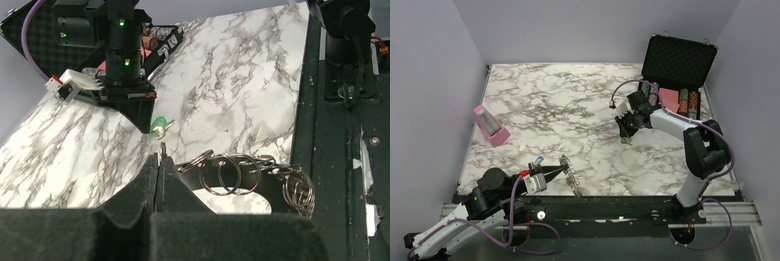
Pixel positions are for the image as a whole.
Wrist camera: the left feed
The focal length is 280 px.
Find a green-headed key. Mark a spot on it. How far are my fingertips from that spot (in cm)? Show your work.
Where the fingertips would meet: pixel (161, 163), depth ≈ 14.9 cm
Green-headed key: pixel (159, 124), depth ≈ 55.7 cm
Forward = object depth - fingertip depth = 55.7 - 14.9 = 40.8 cm
Right of the fingertips ≈ -2.1 cm
Down from the fingertips ≈ -2.5 cm
Straight-line distance = sqrt(forward^2 + right^2 + down^2) = sqrt(40.8^2 + (-2.1)^2 + (-2.5)^2) = 40.9 cm
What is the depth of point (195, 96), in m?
0.579
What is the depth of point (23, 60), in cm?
79.7
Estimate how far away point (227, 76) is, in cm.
58.5
